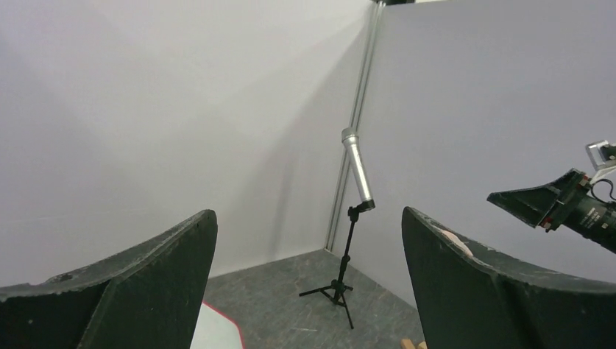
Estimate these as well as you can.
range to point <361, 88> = 118 centimetres
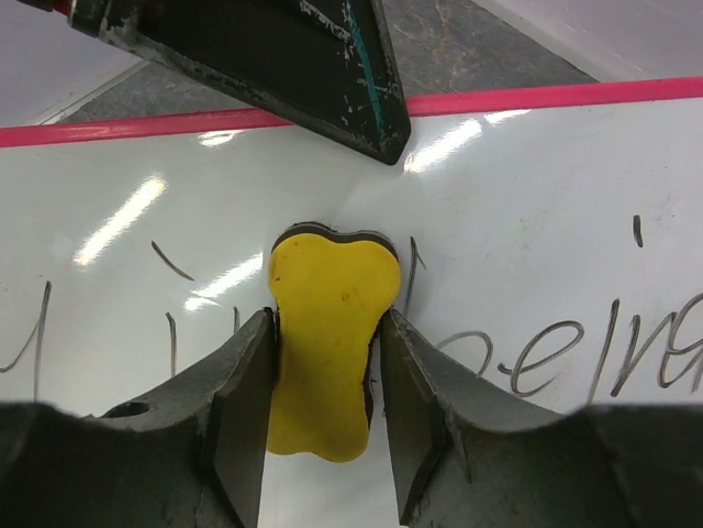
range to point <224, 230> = 15 centimetres
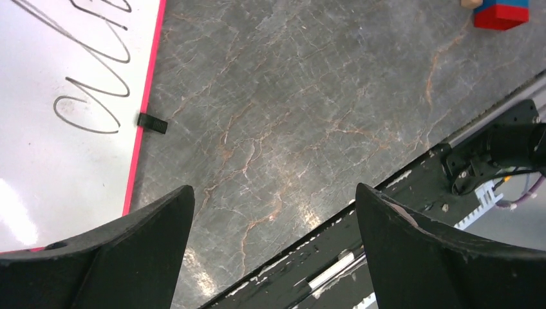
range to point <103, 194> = 25 centimetres
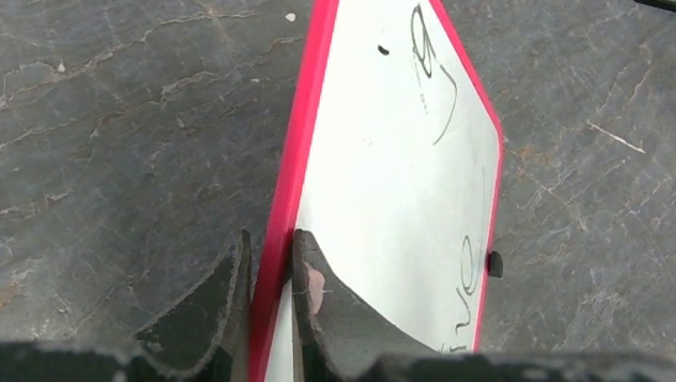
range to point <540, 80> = 46 centimetres
